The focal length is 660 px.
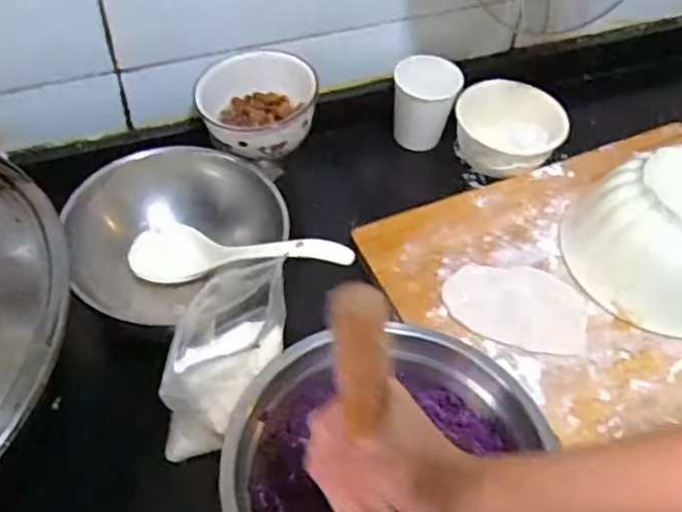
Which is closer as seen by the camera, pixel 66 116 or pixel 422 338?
pixel 422 338

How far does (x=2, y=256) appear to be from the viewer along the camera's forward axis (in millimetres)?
434

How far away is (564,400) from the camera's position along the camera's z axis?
22.28 inches

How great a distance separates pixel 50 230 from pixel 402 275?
1.051 feet

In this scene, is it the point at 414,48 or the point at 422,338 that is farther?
the point at 414,48

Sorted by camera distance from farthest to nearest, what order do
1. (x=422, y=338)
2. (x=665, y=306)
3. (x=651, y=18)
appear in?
1. (x=651, y=18)
2. (x=665, y=306)
3. (x=422, y=338)

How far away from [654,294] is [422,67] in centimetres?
32.8

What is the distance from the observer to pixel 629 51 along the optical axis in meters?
0.893

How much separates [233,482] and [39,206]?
233mm

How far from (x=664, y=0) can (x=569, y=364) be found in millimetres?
526

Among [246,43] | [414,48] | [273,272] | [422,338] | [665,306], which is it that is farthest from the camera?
[414,48]

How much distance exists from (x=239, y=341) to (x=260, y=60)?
301mm

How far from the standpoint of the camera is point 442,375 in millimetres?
536

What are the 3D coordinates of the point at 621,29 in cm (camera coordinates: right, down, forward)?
(35.9, -28.9, 87.0)

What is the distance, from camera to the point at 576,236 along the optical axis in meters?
0.626

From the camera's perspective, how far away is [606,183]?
2.109ft

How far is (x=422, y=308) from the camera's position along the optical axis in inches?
24.03

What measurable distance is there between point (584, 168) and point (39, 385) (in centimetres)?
60.1

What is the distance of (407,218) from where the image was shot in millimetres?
672

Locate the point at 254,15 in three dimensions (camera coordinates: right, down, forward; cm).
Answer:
(-8.6, -23.7, 65.1)

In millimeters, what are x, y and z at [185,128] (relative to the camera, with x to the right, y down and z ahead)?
(-168, -138, 707)

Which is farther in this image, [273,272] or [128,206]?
[128,206]

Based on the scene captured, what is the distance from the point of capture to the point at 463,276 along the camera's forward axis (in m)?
0.636
